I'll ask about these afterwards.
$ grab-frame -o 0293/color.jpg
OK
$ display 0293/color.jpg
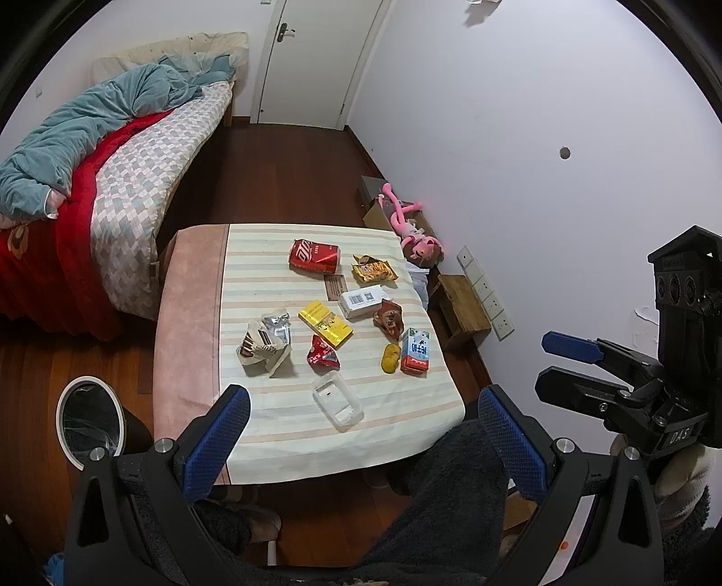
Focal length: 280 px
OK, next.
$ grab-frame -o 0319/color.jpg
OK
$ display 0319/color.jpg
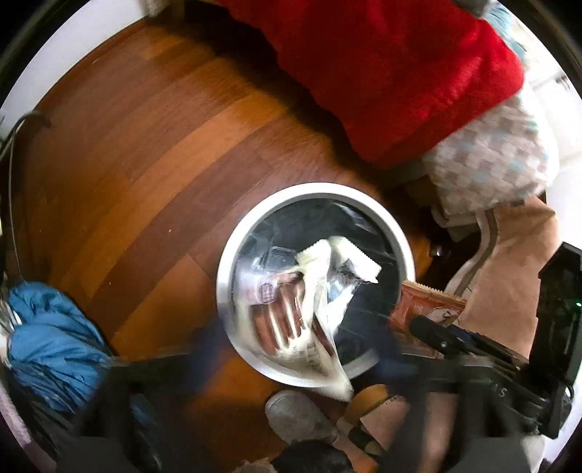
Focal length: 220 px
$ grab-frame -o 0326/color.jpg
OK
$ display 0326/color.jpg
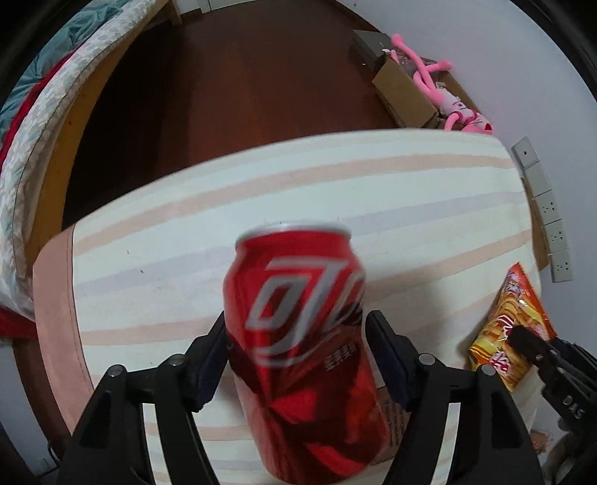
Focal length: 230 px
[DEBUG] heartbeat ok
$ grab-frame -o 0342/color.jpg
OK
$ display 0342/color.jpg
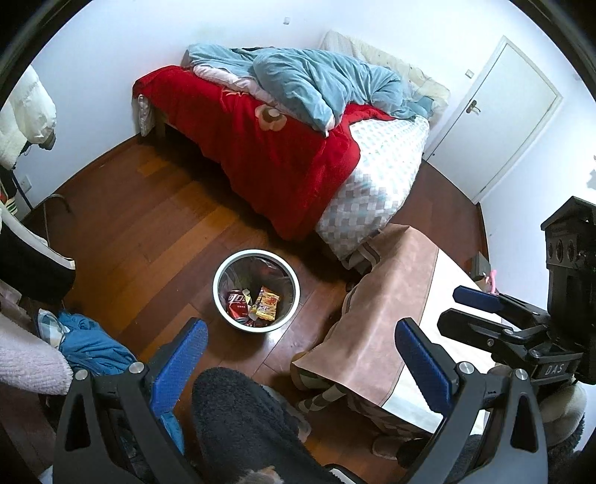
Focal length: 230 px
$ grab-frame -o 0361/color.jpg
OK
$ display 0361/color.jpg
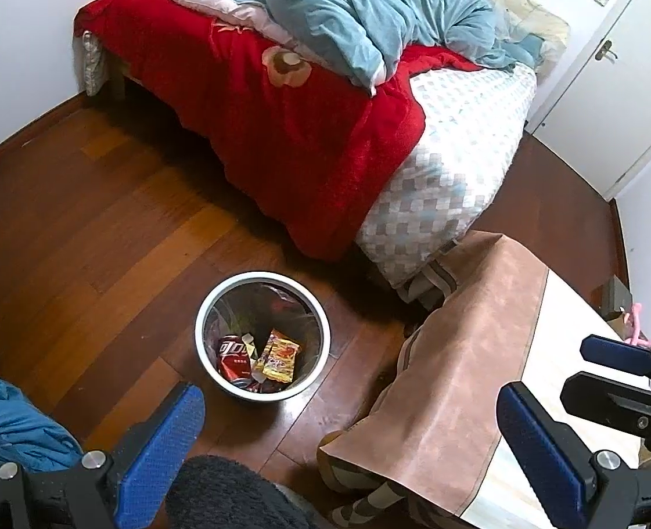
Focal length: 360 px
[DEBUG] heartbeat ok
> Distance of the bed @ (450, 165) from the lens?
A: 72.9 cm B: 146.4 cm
A
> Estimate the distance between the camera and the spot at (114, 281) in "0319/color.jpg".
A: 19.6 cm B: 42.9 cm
B
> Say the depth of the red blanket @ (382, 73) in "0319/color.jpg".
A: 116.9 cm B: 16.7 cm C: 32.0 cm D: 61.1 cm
C
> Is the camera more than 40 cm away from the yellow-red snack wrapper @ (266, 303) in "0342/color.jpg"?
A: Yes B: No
A
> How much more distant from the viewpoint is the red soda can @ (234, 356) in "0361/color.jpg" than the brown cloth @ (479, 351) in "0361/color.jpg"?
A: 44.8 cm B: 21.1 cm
B
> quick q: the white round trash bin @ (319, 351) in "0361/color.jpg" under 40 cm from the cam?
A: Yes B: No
B
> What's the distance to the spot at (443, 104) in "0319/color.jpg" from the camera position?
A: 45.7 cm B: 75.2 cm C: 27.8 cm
C
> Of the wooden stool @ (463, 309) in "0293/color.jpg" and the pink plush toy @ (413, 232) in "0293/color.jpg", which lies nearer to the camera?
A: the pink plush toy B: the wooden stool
B
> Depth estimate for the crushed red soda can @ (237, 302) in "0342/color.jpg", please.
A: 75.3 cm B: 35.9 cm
A
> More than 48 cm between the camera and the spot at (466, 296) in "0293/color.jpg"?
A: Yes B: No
A
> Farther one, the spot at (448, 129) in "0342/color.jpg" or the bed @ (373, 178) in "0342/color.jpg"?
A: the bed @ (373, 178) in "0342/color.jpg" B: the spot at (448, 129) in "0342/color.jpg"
B
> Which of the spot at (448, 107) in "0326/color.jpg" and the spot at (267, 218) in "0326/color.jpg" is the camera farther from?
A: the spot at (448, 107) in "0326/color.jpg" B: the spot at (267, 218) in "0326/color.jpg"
A
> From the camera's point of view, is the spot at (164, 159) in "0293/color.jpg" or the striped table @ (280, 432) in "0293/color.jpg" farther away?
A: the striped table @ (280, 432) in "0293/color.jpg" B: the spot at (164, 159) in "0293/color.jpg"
B
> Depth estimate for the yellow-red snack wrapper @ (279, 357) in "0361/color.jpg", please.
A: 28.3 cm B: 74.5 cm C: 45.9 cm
B
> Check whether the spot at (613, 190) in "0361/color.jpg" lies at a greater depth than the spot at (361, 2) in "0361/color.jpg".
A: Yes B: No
A
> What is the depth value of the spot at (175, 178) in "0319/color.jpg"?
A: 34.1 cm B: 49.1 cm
B
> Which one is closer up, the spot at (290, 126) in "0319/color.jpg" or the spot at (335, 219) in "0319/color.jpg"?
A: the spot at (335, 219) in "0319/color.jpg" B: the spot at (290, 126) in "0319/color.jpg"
A
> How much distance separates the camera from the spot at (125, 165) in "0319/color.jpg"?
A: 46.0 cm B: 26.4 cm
A
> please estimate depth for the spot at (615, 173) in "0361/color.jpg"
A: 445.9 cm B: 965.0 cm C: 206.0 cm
C
